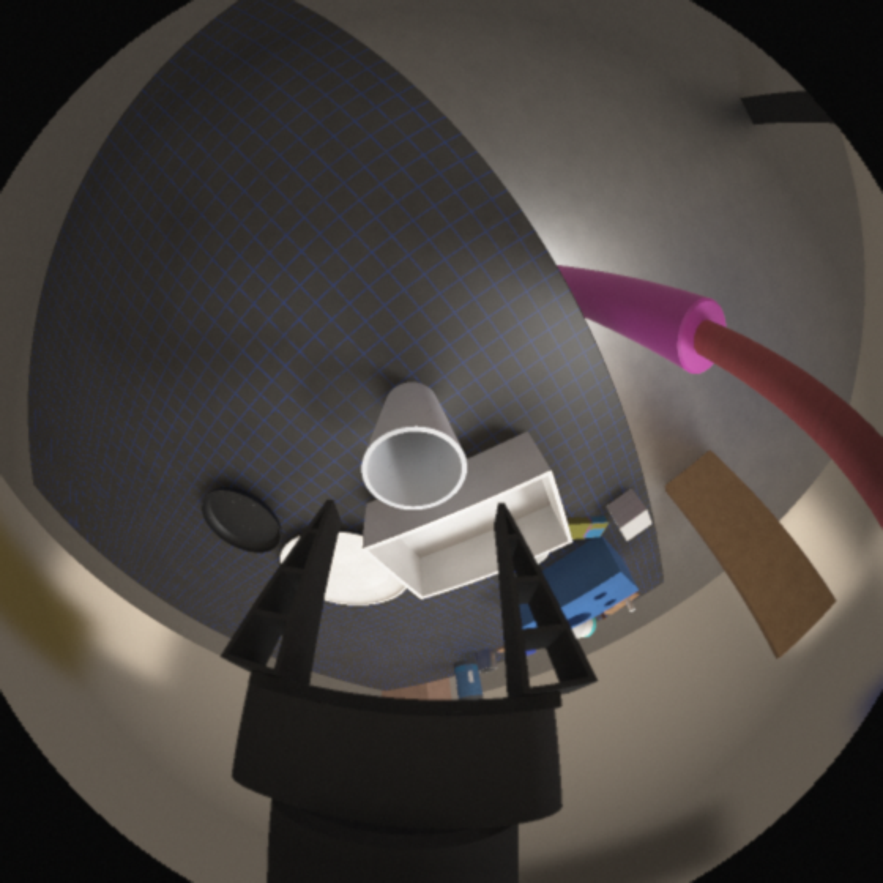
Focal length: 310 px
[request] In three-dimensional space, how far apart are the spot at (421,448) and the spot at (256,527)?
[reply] 25.7 cm
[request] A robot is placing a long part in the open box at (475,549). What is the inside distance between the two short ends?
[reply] 18.6 cm
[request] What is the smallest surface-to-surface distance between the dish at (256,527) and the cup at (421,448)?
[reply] 17.8 cm
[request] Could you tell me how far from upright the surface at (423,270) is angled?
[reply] 90°
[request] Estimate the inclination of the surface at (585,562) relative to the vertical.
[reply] 0°
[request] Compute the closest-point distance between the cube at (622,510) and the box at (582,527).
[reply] 0.8 cm
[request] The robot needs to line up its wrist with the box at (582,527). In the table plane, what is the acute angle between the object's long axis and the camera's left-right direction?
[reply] 8°
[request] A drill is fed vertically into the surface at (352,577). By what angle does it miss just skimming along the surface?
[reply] 90°
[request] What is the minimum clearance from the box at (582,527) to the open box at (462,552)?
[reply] 3.5 cm
